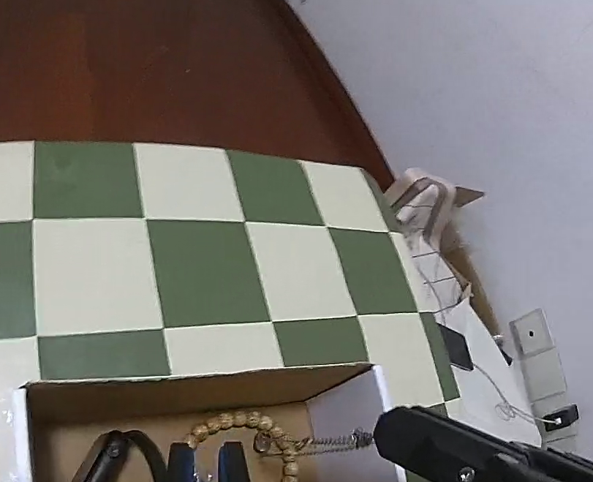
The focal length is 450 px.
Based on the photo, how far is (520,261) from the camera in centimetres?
87.8

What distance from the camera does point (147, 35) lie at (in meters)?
1.188

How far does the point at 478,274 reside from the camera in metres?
0.965

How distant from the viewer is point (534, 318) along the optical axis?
2.748 ft

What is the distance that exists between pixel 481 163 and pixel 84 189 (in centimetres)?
90.6

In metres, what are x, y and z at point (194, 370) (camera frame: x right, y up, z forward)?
(-0.060, -0.077, 0.254)

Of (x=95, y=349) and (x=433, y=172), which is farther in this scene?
(x=433, y=172)

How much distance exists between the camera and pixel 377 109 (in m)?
1.251

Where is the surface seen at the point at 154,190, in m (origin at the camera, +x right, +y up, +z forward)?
(-0.100, 0.038, 0.311)

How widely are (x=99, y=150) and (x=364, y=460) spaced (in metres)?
0.277

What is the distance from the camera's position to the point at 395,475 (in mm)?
206

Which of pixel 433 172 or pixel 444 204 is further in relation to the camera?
pixel 433 172

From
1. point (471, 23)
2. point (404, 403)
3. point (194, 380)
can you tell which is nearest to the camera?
point (194, 380)

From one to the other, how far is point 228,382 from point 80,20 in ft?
4.264

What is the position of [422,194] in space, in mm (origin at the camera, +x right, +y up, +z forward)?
(223, 86, 768)

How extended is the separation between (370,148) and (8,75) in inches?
38.30

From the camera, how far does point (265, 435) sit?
9.79 inches

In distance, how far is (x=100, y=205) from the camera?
0.282 m

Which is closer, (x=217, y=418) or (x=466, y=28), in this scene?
(x=217, y=418)

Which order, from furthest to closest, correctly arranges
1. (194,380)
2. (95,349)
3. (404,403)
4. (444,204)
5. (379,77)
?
(379,77) → (444,204) → (404,403) → (95,349) → (194,380)

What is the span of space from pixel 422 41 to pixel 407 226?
59.7 cm

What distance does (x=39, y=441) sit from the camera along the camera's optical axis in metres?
0.183

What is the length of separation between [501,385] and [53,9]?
1.495m
